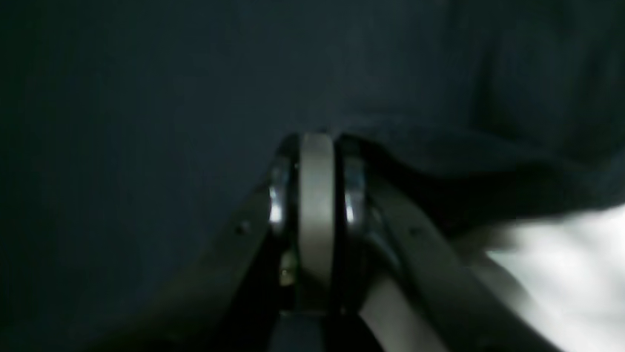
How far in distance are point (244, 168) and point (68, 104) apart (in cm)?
15.0

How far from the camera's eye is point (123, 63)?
10.08 inches

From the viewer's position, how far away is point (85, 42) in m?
0.274

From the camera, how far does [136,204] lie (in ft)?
0.807

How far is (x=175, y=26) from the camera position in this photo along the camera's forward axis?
0.238 metres

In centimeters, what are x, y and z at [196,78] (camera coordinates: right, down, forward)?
(-6.4, -5.3, 22.9)

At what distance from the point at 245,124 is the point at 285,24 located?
53 mm

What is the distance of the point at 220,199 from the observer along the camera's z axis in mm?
218

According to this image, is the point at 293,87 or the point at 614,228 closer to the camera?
the point at 614,228

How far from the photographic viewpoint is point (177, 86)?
0.235 metres

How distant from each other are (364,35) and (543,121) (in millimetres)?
85

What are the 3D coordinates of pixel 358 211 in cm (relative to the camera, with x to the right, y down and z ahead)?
(1.0, 0.8, 9.1)

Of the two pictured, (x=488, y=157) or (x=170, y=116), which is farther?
(x=170, y=116)

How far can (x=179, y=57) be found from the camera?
236 millimetres

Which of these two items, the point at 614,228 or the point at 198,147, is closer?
the point at 614,228

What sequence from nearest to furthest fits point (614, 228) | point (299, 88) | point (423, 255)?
point (423, 255)
point (614, 228)
point (299, 88)

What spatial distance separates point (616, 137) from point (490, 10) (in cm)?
6.6

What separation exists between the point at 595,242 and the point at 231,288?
14.5cm

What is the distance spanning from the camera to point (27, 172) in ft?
0.973

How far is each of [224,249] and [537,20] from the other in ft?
0.469

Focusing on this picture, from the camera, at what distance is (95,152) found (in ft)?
0.865

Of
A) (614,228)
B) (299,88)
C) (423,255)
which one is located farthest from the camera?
(299,88)

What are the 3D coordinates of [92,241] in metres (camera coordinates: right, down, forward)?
(-0.140, 0.042, 0.262)
